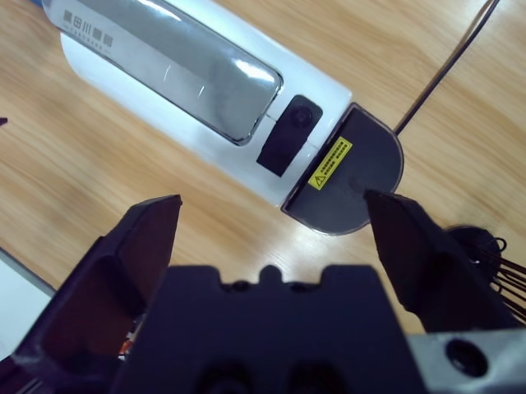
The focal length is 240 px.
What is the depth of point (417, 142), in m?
0.348
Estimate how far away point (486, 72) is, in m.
0.325
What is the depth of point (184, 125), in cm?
16.5
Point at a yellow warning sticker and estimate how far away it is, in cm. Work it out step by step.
Pixel: (342, 147)
Edge pixels: (314, 186), (347, 140)
Apparent span = √((347 - 314)² + (186 - 140)²) = 57 px
Physical span ≈ 4.5 cm
Depth = focal length × physical span / apparent span = 240 × 4.5 / 57 = 18.9 cm
